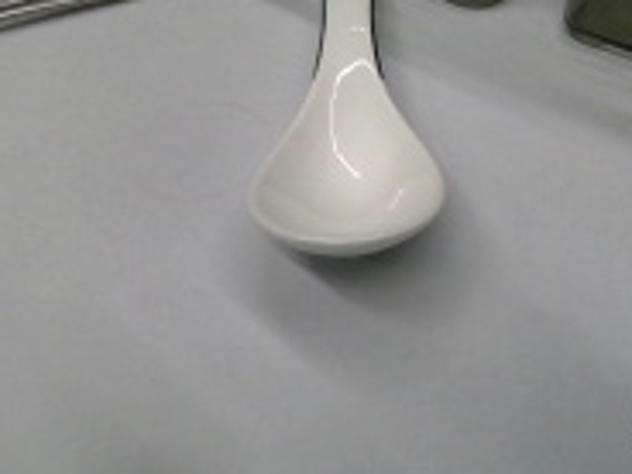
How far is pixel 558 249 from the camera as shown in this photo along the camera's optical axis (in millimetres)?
168

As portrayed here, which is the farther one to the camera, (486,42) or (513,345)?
(486,42)

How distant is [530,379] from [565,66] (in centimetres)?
9.8

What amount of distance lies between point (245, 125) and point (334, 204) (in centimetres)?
4.6

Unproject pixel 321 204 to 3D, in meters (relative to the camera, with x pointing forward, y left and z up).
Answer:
(0.174, -0.001, 0.008)

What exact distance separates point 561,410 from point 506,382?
0.01 m

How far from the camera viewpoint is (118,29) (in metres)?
0.24

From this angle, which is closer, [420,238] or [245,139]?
[420,238]

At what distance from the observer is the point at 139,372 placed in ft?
0.52

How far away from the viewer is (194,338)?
161 mm

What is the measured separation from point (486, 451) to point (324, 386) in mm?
32

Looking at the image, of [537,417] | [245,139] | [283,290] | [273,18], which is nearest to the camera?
[537,417]

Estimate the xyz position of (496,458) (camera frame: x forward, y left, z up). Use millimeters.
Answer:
(139, -32, -40)

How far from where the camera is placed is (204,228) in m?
0.18

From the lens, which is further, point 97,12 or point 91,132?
point 97,12

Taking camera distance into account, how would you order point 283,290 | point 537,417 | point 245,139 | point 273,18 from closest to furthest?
1. point 537,417
2. point 283,290
3. point 245,139
4. point 273,18

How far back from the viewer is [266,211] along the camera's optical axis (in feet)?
0.53

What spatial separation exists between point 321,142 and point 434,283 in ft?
0.15

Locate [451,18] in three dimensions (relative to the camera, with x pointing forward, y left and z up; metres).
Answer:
(0.229, -0.039, 0.065)

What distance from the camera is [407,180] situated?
0.566ft

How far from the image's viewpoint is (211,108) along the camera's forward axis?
0.21 meters

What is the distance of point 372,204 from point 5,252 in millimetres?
94

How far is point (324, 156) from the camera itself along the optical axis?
183mm
